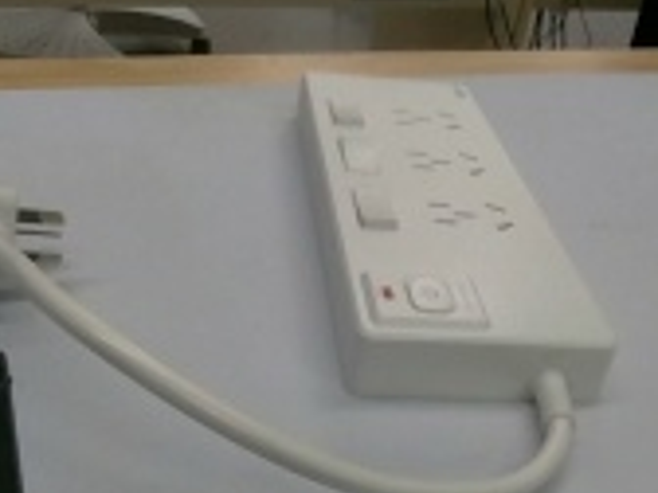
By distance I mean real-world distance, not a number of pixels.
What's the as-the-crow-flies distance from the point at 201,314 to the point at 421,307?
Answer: 7.9 cm
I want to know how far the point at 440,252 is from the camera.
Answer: 30.6 cm
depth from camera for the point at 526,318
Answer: 27.7 cm
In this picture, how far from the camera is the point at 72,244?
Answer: 32.4 cm
